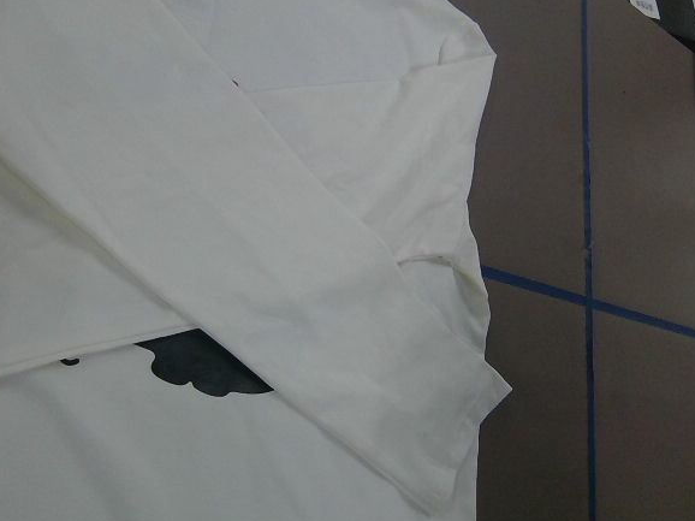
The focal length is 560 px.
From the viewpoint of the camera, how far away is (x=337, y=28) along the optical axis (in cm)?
43.0

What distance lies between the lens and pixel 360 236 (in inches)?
15.77

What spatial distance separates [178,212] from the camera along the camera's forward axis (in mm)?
332

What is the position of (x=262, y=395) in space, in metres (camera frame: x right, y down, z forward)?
(-0.052, 0.083, 0.343)

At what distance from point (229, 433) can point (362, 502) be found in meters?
0.107

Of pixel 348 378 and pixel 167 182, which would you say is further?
pixel 348 378

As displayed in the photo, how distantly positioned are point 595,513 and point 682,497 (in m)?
0.155

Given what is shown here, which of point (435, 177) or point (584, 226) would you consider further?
point (584, 226)

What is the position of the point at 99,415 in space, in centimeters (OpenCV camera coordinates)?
(-13.0, 8.1, 28.9)

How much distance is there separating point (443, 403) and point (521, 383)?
0.318 ft

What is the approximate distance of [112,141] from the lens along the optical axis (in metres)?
0.318

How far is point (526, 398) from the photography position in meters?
0.476

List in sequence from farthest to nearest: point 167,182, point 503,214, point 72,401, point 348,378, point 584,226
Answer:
point 584,226 → point 503,214 → point 348,378 → point 167,182 → point 72,401

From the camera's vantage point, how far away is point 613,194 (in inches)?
24.02

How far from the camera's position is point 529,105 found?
0.553 meters

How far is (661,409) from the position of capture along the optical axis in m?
0.590

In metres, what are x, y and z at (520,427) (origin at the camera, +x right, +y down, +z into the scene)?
(0.144, 0.139, 0.466)

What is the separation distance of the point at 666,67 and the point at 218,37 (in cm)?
62.8

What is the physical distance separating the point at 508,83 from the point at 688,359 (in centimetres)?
38.0

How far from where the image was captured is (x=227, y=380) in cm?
33.2

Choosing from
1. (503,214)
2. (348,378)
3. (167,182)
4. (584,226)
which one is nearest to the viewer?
(167,182)

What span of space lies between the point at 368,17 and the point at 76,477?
1.252 ft

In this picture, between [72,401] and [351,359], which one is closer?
[72,401]
